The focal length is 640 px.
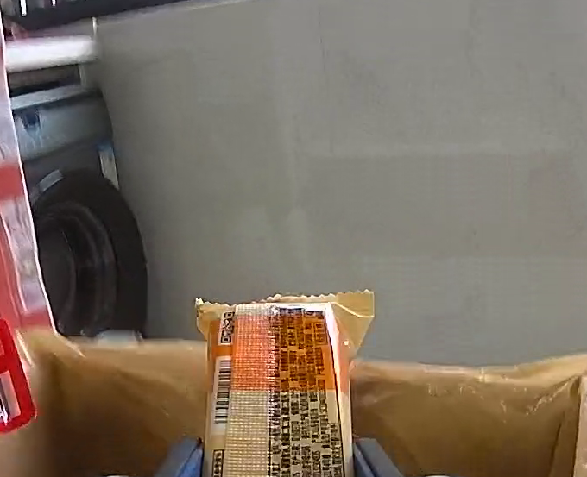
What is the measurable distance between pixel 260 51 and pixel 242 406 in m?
1.224

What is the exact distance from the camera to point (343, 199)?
4.348ft

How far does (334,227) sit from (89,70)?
0.642m

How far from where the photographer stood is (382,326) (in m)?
1.383

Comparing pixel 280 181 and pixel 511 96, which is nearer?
pixel 511 96

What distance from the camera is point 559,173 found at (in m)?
1.202

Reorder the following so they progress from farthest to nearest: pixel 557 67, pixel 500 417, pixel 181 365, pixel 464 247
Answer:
1. pixel 464 247
2. pixel 557 67
3. pixel 181 365
4. pixel 500 417

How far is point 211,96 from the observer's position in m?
1.336

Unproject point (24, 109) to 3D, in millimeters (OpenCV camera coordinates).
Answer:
(-500, -251, 1120)

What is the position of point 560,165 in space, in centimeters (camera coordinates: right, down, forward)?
(52.8, -15.3, 119.8)

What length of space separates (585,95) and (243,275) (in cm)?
82.1

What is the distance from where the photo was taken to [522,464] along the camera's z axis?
0.246 metres

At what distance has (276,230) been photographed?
137.9cm

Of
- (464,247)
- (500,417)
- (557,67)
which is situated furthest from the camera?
(464,247)

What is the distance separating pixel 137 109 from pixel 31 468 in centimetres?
116.9

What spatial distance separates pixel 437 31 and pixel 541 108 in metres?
0.250

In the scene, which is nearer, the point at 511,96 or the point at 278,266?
the point at 511,96

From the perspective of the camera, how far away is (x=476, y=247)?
4.222 feet

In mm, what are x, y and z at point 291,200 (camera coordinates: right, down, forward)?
(-5, -80, 1355)

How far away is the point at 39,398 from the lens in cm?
31.9

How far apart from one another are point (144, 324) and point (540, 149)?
90.9cm

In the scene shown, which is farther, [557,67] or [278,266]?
[278,266]

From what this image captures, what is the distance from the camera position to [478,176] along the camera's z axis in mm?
1246
